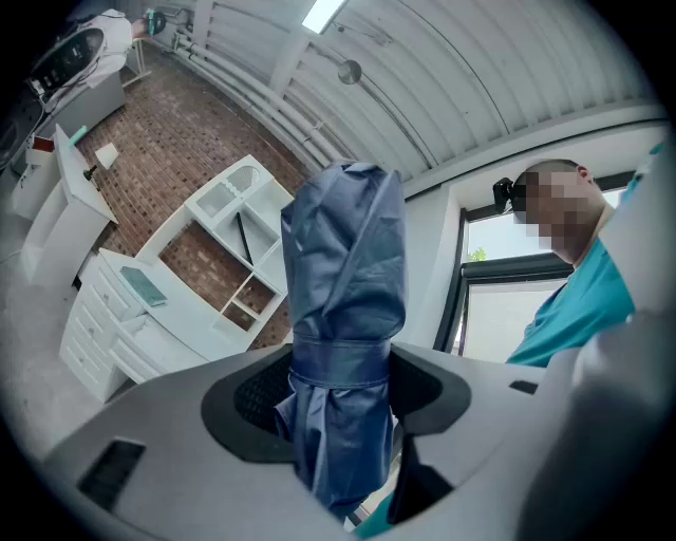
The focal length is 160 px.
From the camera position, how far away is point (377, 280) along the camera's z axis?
7.4 cm

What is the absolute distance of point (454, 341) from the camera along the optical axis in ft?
2.166

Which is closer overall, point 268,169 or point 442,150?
point 442,150

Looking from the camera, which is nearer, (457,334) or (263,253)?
(457,334)

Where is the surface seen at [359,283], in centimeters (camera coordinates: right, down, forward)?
(1.0, 0.7, 7.2)

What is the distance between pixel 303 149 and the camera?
147.4 cm

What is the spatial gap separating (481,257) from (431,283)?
641 millimetres

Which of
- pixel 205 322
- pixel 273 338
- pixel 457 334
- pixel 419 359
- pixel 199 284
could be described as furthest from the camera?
pixel 273 338

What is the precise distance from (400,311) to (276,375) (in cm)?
7.1

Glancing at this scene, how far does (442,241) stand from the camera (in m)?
0.811

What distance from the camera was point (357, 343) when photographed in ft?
0.235

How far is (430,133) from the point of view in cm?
105.9

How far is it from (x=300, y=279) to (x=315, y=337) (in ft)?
0.097

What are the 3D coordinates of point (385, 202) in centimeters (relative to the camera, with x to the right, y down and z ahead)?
(2.4, -3.4, 7.7)

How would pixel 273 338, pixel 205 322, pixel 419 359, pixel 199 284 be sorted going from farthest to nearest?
pixel 273 338, pixel 199 284, pixel 205 322, pixel 419 359

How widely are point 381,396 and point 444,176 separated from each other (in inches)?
64.72

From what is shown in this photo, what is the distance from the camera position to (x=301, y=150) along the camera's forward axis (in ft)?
4.844

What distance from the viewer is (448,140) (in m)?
1.010

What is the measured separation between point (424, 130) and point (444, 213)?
888 millimetres

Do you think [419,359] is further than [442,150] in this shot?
No

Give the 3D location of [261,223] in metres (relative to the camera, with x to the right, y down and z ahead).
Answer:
(-0.592, -0.352, 1.147)

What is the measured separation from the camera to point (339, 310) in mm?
71

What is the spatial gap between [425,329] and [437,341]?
0.138m
